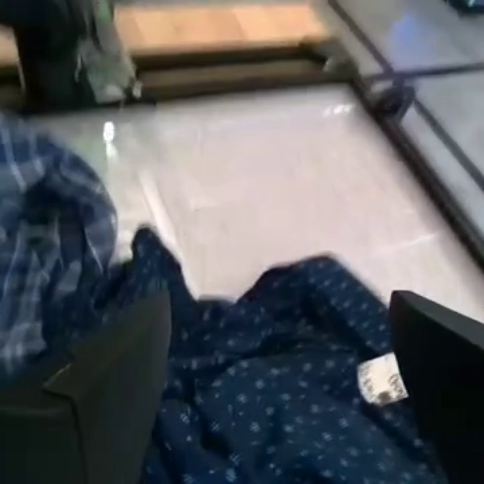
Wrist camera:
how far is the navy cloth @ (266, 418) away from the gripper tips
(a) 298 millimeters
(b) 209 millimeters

b

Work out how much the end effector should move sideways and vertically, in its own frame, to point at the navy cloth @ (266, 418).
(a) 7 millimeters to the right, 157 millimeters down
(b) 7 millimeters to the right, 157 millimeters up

a

